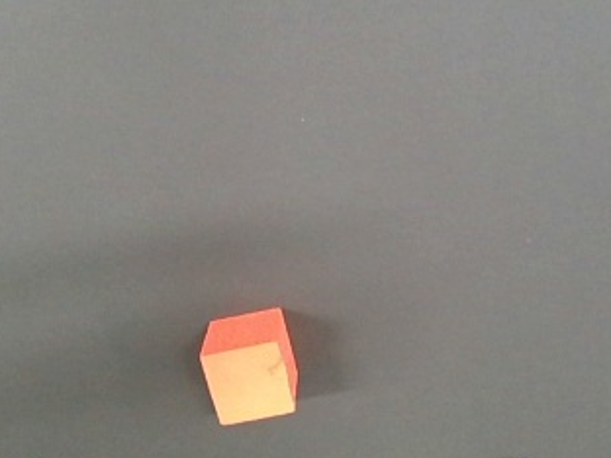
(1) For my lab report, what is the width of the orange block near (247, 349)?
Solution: 0.066 meters.
